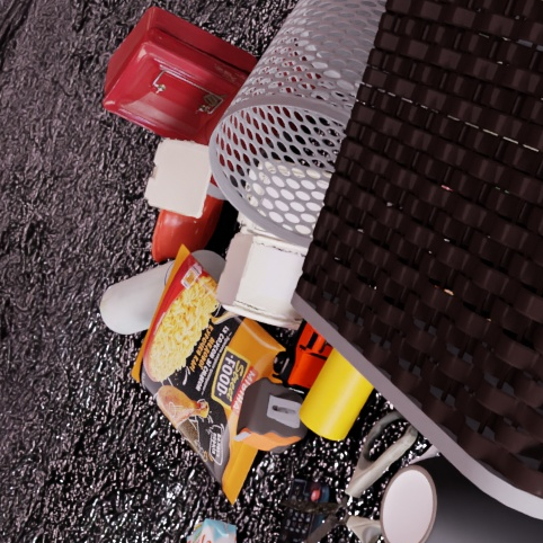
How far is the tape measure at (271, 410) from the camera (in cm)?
88.8
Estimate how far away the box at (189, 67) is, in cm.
124.0
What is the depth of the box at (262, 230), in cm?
88.2
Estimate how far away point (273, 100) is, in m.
1.03
